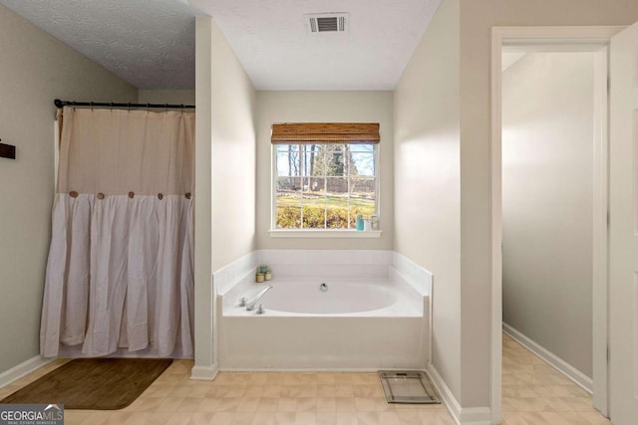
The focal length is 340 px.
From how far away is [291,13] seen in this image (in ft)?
7.30

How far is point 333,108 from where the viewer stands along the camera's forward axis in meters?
3.65

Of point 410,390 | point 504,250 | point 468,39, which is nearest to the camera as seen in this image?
point 468,39

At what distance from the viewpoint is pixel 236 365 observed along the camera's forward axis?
96.3 inches

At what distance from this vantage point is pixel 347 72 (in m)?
3.15

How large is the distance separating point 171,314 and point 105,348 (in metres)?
0.57

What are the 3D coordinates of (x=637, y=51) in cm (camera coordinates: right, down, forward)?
(159, -81, 169)

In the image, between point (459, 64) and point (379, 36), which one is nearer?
point (459, 64)

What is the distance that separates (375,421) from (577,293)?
65.9 inches

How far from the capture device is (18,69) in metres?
2.29

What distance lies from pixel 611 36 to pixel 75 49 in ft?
12.1

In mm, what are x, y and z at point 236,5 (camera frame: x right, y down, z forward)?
(-523, -1320, 2150)

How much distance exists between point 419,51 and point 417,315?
2.00 m

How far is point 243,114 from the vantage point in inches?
123

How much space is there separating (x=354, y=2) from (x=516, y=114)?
1.85 m

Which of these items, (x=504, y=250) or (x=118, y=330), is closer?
(x=118, y=330)

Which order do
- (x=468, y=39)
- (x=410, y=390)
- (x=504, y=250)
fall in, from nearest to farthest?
(x=468, y=39), (x=410, y=390), (x=504, y=250)

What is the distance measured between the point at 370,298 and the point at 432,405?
134 cm

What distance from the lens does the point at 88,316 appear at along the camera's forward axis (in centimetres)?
258

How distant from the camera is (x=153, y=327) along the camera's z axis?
101 inches

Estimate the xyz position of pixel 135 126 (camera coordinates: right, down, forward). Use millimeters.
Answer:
(-1392, -649, 2557)

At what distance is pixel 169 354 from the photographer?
2561 millimetres

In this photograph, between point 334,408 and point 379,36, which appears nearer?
point 334,408
